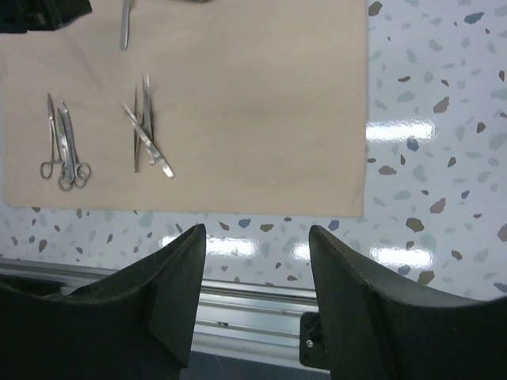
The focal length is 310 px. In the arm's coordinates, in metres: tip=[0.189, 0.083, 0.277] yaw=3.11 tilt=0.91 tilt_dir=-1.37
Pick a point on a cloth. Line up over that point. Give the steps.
Cloth: at (257, 81)
Where the gripper would land: (315, 209)
Offset right in the image ≈ -0.076 m
Offset up in the image ≈ 0.172 m
Image right, in the arm's axes = (cos(yaw), sin(yaw)) = (cos(3.11), sin(3.11)) = (-1.000, 0.032)
Image up, in the arm's axes = (-sin(yaw), cos(yaw)) = (-0.032, -1.000)
Move = offset right × image right + offset up × image up = -0.076 × (-1.000, 0.032) + 0.172 × (-0.032, -1.000) = (0.070, -0.174) m
Goal = tip + move = (0.189, 0.083) + (0.070, -0.174) = (0.259, -0.091) m
Length of the move = √(0.070² + (-0.174)²) = 0.188 m
Lined up to begin with (within 0.02 m)? 0.188 ≥ 0.02, so no
